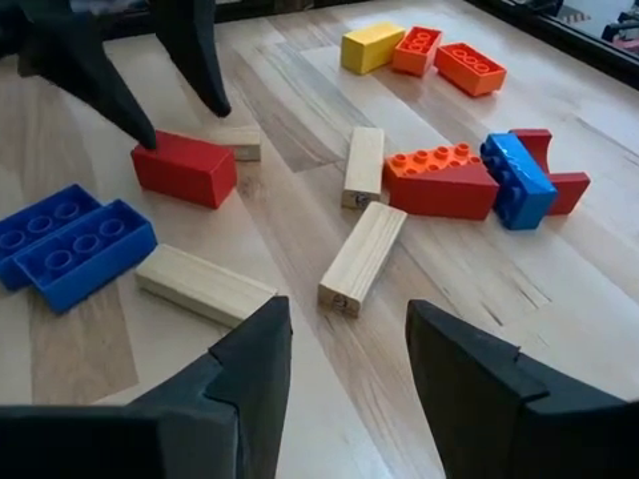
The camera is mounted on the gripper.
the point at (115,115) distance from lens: 24.1 cm
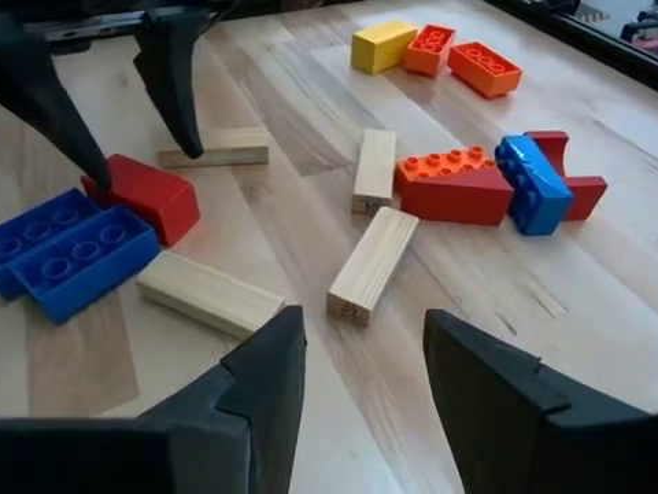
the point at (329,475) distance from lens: 18.2 cm
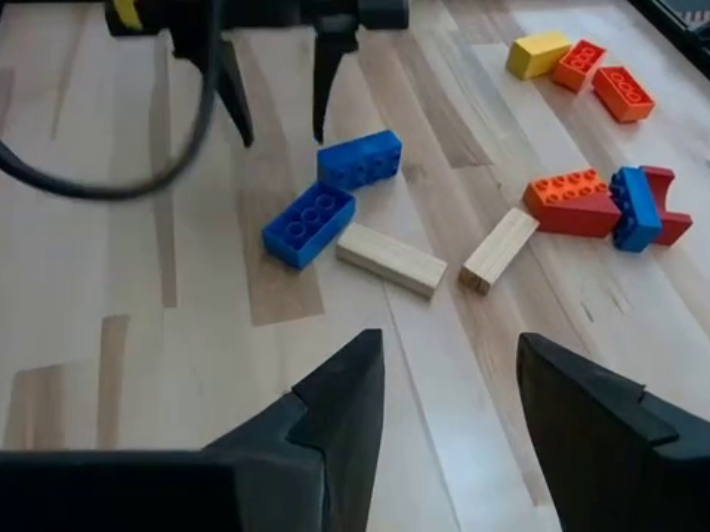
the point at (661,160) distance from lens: 42.7 cm
